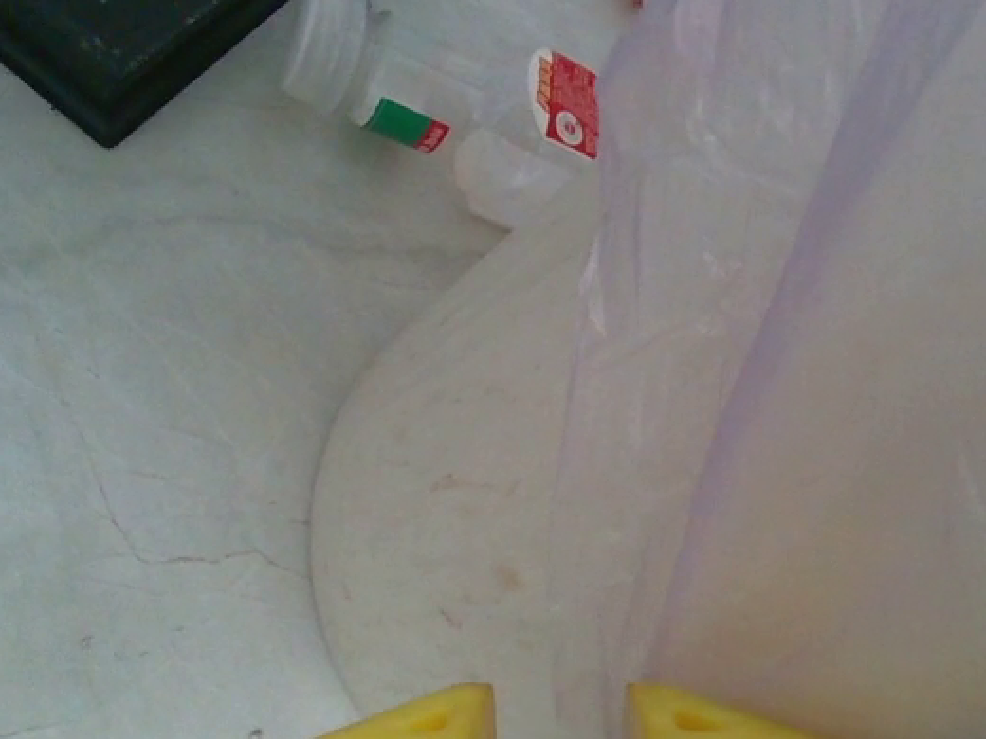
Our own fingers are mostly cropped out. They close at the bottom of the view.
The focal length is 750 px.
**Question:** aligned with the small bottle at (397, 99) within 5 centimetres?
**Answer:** No.

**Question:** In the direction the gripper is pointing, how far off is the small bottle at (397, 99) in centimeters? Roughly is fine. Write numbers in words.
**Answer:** Twenty-two centimetres.

